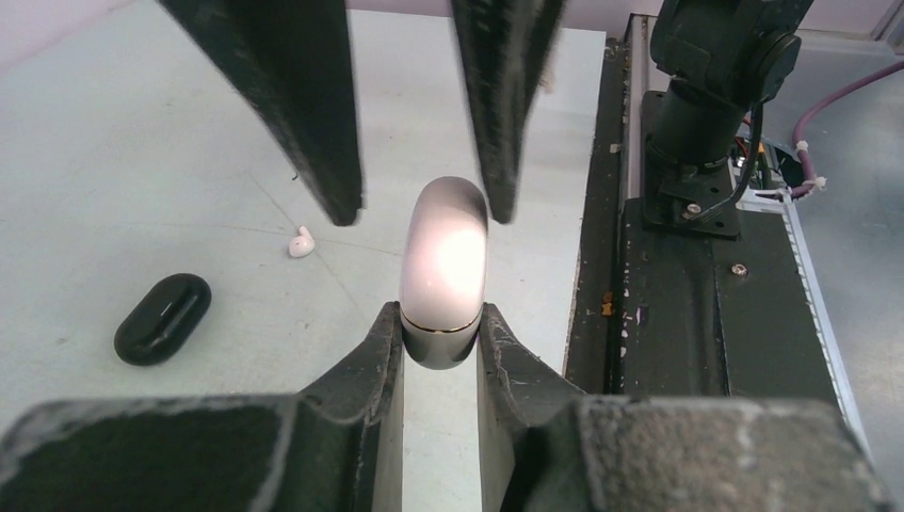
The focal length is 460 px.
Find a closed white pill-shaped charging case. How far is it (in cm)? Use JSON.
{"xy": [442, 268], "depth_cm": 11.4}
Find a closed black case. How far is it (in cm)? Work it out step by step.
Position in the image: (162, 316)
Edges: (140, 300), (186, 339)
Size in pixels = √((186 − 140)² + (339 − 300)²) = 60 px
True size ≈ 3.9 cm
Distance = focal length × true size ÷ size in pixels = 460 × 3.9 ÷ 60 = 29.9 cm
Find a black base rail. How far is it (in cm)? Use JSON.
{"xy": [661, 321], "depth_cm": 29.6}
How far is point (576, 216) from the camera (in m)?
0.368
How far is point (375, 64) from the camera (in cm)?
53.9
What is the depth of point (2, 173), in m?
0.418
